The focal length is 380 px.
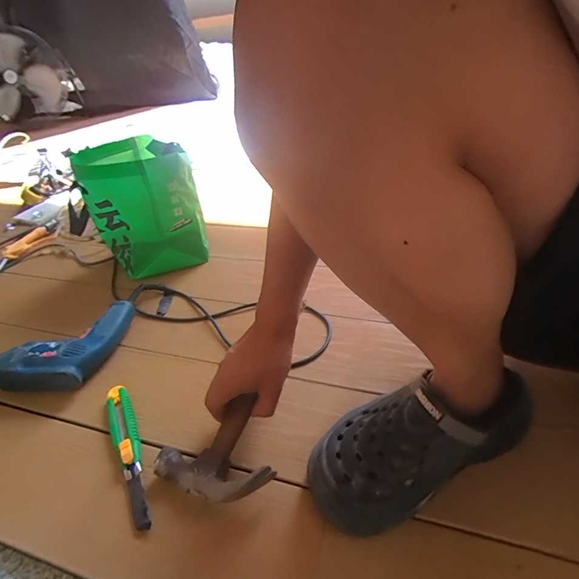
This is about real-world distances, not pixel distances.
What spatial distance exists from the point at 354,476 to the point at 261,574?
0.135 meters

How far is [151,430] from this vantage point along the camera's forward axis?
0.528 metres

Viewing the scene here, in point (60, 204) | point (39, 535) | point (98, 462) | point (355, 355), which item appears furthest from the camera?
point (60, 204)

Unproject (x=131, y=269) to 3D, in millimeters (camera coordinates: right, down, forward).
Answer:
(-336, -43, 800)

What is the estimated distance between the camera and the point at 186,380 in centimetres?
59.9

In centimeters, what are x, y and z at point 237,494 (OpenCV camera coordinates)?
(-5.8, 22.6, 41.3)

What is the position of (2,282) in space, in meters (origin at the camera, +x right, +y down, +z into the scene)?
(-0.661, -0.016, 0.865)

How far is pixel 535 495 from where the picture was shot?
40.6 centimetres

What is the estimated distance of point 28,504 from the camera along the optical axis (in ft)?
1.463

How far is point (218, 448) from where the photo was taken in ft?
1.465

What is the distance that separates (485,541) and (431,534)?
0.051 m

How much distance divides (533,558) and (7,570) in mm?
562

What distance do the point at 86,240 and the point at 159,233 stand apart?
0.339 metres

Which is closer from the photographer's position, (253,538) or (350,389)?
(253,538)

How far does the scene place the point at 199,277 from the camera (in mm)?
826

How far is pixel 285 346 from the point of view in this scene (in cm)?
44.6

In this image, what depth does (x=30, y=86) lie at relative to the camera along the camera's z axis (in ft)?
6.727

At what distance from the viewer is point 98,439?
1.692 feet

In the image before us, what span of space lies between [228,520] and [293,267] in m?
0.293

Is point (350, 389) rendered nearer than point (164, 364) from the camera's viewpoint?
Yes

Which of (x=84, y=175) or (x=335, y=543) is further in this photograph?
(x=84, y=175)

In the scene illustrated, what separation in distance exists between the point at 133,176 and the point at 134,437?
462 millimetres

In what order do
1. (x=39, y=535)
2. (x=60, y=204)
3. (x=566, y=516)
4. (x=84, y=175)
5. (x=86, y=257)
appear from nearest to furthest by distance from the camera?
(x=566, y=516), (x=39, y=535), (x=84, y=175), (x=86, y=257), (x=60, y=204)
